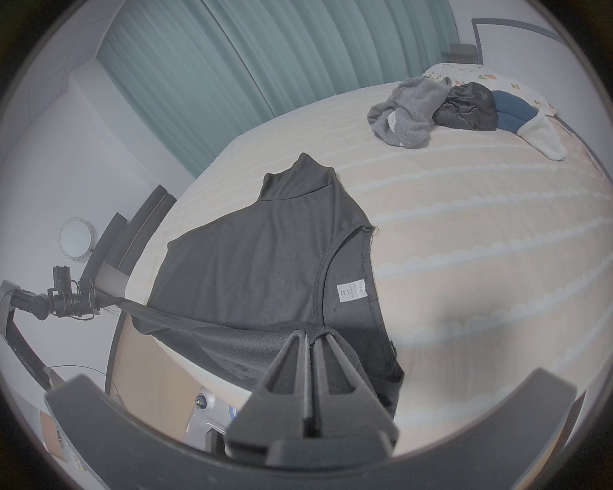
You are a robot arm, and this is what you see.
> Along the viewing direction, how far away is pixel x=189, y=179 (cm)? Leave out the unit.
219.0
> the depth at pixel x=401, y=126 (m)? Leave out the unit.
0.255
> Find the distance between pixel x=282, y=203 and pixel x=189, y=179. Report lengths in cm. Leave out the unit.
277.5
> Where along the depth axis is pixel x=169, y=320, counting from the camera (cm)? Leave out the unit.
24.6
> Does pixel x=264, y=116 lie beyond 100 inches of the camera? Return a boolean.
False
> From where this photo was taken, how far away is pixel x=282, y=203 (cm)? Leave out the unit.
32.3
